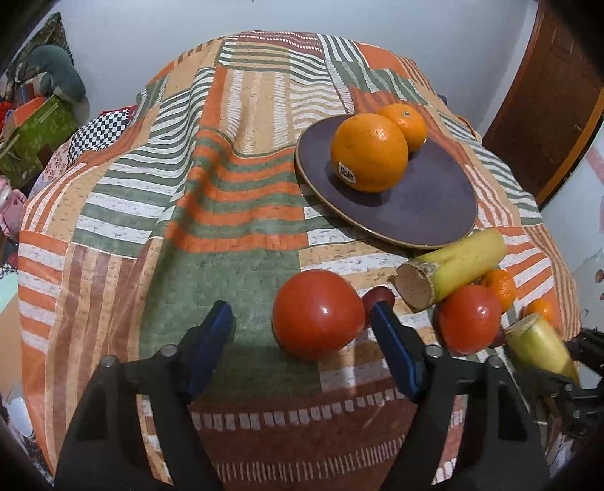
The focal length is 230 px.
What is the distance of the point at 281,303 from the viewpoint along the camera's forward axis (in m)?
0.108

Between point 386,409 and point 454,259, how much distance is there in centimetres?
10.1

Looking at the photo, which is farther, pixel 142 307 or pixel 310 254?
pixel 310 254

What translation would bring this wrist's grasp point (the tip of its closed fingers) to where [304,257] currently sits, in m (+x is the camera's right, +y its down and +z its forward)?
(0.001, -0.025, 0.031)

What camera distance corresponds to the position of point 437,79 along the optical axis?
109.6cm

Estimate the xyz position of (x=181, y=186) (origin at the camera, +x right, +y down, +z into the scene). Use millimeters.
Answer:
(-94, -44, 157)

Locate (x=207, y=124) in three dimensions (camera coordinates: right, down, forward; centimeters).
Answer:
(-8.8, -10.9, 18.0)

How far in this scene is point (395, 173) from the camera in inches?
6.46

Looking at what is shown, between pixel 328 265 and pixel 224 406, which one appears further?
pixel 328 265

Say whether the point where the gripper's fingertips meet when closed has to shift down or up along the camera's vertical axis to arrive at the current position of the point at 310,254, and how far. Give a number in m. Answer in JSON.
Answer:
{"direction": "up", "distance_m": 0.027}

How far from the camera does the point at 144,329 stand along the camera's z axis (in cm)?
10.6

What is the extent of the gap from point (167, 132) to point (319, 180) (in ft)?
0.731

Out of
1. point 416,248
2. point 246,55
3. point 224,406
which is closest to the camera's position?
point 224,406

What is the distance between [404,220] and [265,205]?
0.378ft

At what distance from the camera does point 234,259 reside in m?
0.153

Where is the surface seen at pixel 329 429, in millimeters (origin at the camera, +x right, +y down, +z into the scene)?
(14, 98, 93)

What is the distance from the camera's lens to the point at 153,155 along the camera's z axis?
0.203 m

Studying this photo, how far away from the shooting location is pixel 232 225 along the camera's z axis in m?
0.170

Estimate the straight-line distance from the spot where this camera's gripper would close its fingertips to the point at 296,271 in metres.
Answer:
0.030

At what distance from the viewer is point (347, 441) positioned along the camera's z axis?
0.088 meters

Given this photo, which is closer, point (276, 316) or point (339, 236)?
point (276, 316)

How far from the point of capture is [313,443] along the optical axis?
0.087 meters

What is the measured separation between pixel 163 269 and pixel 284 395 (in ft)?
0.338

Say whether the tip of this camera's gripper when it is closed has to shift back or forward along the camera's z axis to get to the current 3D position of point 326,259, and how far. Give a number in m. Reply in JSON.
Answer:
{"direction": "forward", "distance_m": 0.030}

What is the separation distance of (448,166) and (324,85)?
0.232 meters

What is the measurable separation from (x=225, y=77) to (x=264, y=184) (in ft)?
0.692

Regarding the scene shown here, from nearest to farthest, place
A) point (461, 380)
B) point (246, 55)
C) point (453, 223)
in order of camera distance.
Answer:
point (461, 380) → point (453, 223) → point (246, 55)
